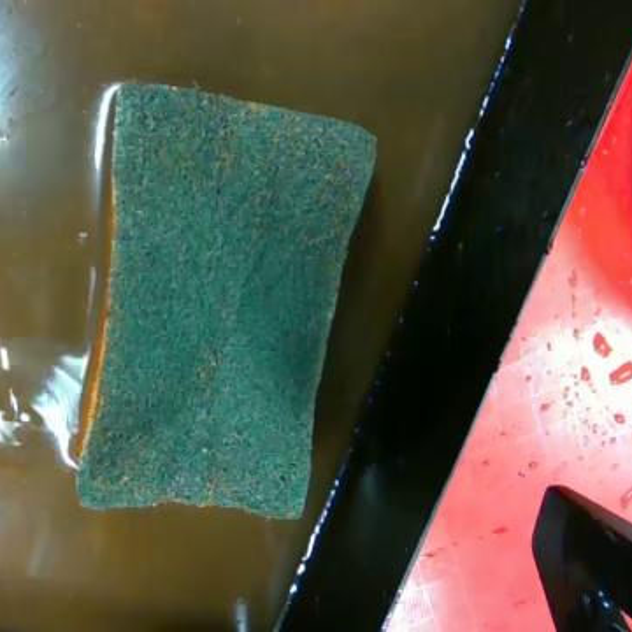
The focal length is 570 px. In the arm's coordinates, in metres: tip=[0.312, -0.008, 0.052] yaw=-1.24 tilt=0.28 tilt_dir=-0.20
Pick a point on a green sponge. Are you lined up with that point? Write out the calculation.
Green sponge: pixel (215, 325)
Going straight down, the gripper lands at: (219, 416)
Offset right in the picture: about -0.001 m
Offset up in the picture: about 0.022 m
Picture right, in the arm's axes = (cos(yaw), sin(yaw)) = (cos(-1.24), sin(-1.24)) = (0.325, -0.946)
Picture up, in the arm's axes = (-sin(yaw), cos(yaw)) = (0.946, 0.325)
Move = offset right * picture right + offset up * picture up = -0.001 * (0.325, -0.946) + 0.022 * (0.946, 0.325) = (0.020, 0.008) m
New position = tip + move = (0.312, -0.008) + (0.020, 0.008) = (0.332, 0.000) m
Length of the move = sqrt(0.020^2 + 0.008^2) = 0.022 m
Lined up (within 0.02 m)? 0.022 >= 0.02, so no
